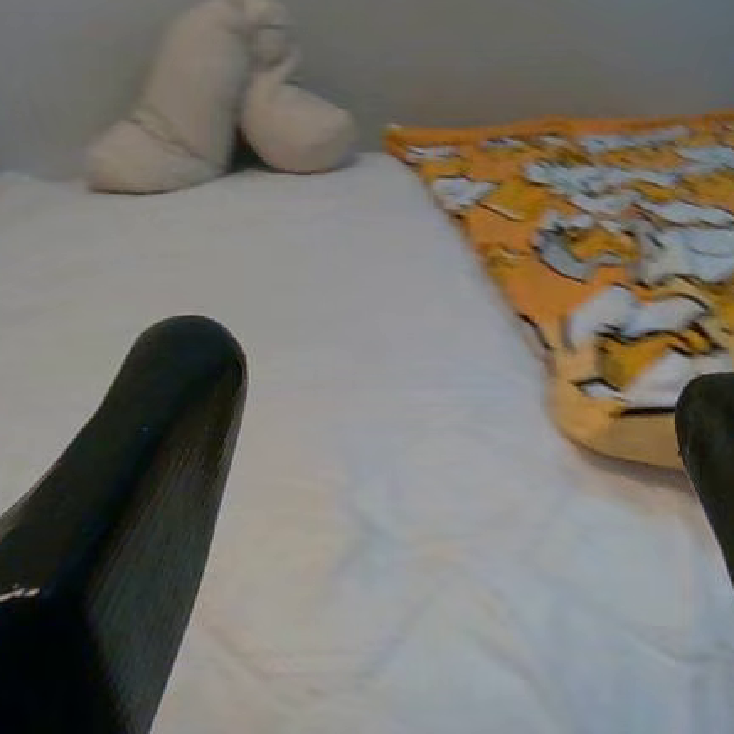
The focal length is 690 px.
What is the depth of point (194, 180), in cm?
112.6
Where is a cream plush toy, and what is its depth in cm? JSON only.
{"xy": [228, 59], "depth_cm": 109.4}
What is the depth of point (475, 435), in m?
0.478
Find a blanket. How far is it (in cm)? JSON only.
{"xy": [662, 253], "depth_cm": 71.0}
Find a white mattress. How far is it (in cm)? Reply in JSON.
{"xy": [426, 566], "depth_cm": 37.6}
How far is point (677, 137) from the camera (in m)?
1.204
